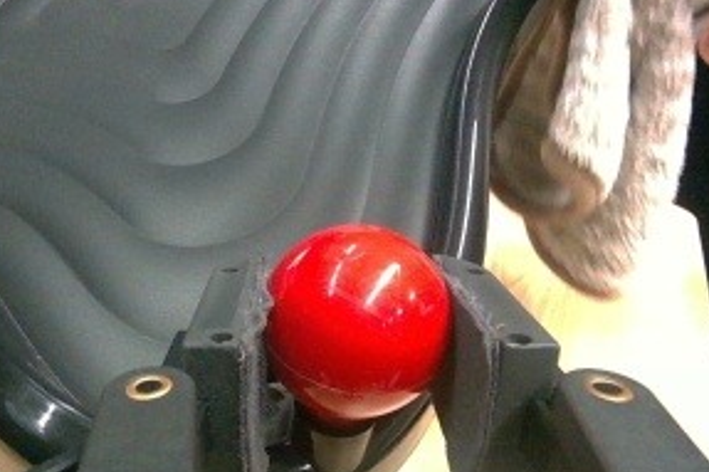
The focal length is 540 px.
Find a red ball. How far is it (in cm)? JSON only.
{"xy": [356, 334], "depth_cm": 8.4}
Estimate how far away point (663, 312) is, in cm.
35.1
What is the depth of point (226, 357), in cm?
7.5
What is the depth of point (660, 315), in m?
0.347
